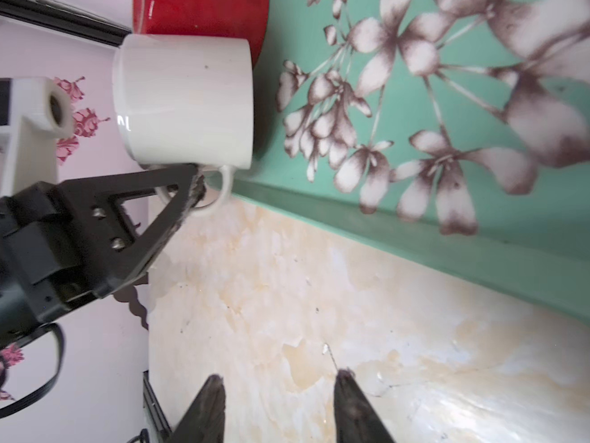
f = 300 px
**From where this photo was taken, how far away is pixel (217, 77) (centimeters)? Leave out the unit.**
18.5

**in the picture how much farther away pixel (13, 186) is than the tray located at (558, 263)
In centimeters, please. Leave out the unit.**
7.8

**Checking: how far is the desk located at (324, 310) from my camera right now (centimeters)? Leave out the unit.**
18.6

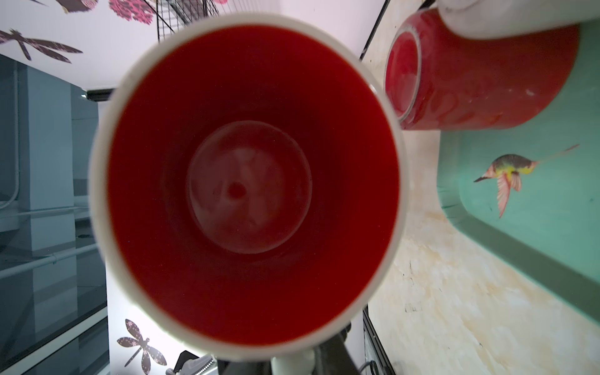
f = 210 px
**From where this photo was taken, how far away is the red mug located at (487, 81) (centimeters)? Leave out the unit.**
13.6

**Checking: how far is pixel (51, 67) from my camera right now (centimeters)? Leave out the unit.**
61.2

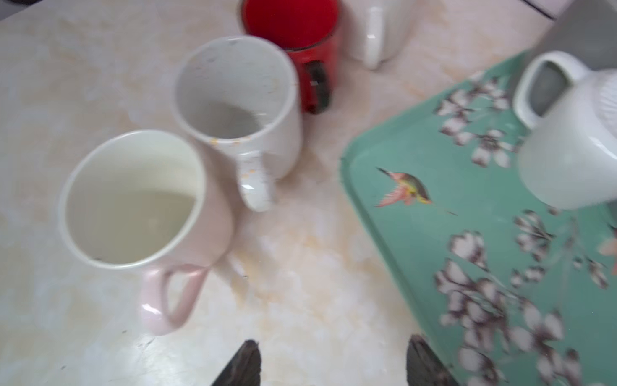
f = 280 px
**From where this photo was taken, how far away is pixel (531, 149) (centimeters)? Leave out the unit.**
25.1

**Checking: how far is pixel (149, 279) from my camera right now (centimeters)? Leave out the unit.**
17.2

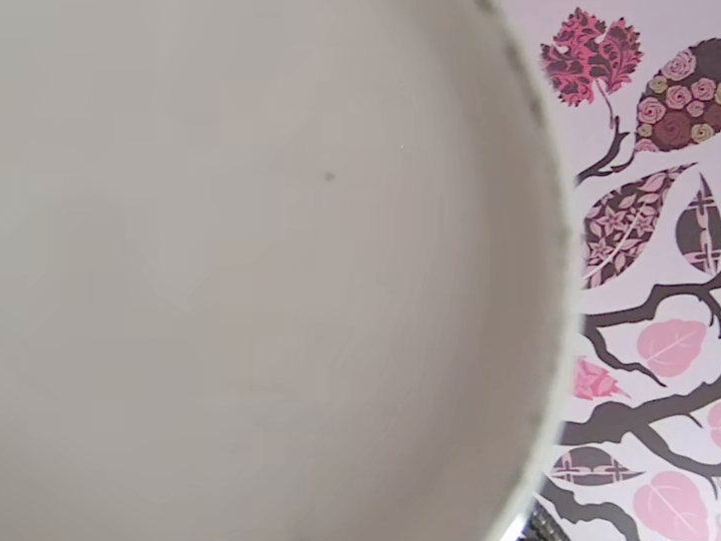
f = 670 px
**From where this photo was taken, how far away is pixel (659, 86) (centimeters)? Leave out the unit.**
72.2

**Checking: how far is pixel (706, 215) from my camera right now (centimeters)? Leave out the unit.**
72.3

